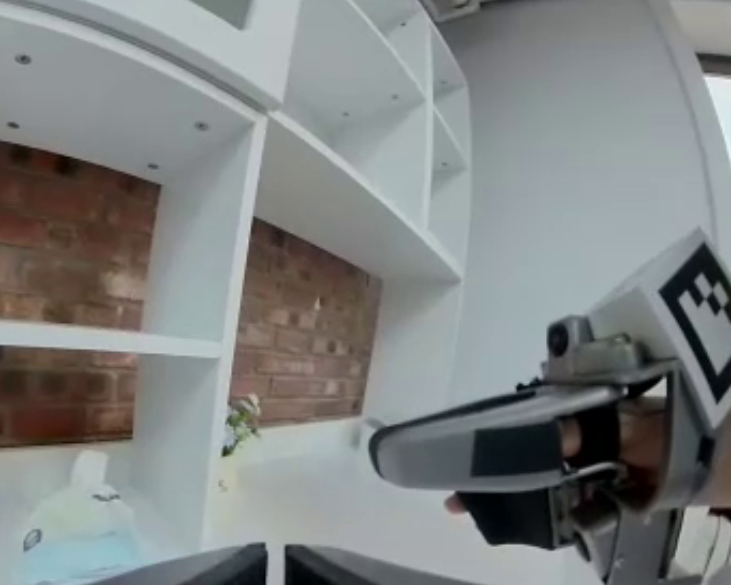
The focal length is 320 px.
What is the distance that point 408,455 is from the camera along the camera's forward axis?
0.132 metres

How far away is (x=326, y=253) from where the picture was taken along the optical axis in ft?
2.996

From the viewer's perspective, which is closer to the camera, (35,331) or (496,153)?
(35,331)

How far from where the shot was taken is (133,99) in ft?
0.853

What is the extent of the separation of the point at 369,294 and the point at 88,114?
3.021 ft

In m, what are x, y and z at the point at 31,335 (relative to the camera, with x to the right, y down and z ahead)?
(-0.217, 0.013, 0.142)

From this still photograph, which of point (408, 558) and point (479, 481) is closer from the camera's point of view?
point (479, 481)

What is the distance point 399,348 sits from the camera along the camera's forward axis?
957 mm

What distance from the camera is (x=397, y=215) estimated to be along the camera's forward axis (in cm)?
58.0

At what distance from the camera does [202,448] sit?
26.7 centimetres

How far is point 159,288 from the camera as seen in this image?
0.381 m

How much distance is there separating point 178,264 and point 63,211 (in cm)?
24.6

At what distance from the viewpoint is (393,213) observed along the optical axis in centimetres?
57.1

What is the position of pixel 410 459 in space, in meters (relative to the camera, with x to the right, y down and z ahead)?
(0.023, 0.071, 0.131)

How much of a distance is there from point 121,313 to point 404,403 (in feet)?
2.473

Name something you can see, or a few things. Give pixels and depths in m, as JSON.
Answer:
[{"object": "pack", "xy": [76, 521], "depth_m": 0.159}]

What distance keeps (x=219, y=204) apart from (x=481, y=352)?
1052 millimetres

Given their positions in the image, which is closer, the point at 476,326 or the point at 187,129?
the point at 187,129
